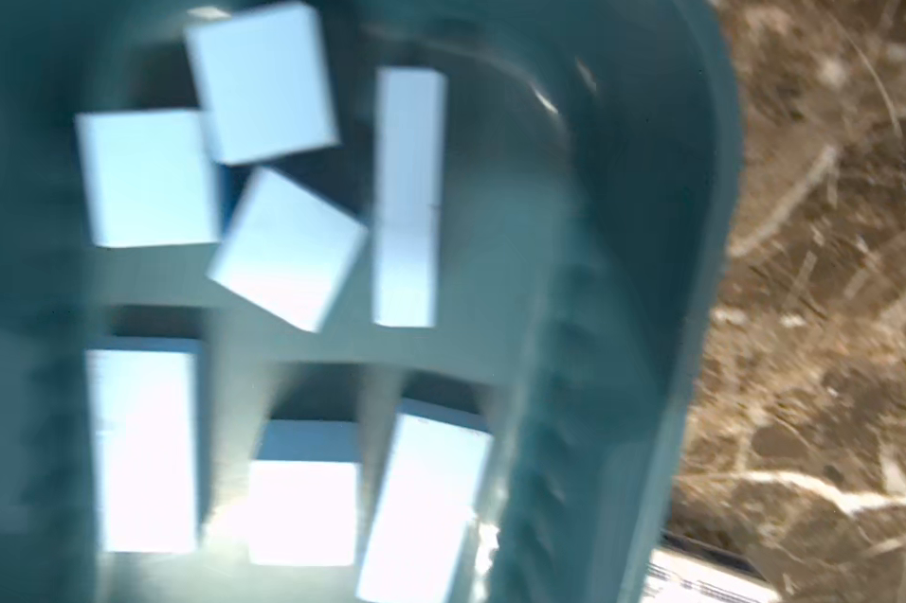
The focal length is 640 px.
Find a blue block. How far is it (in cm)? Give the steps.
Position in the image: (254, 53)
Edges: (200, 97), (326, 70)
Apparent size = √((326 − 200)² + (97 − 70)²) = 129 px
Real size ≈ 3.1 cm
Distance = focal length × real size ÷ apparent size = 640 × 3.1 ÷ 129 = 15.4 cm
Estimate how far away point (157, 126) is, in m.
0.155
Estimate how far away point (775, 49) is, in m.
0.188
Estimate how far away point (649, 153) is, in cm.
15.1
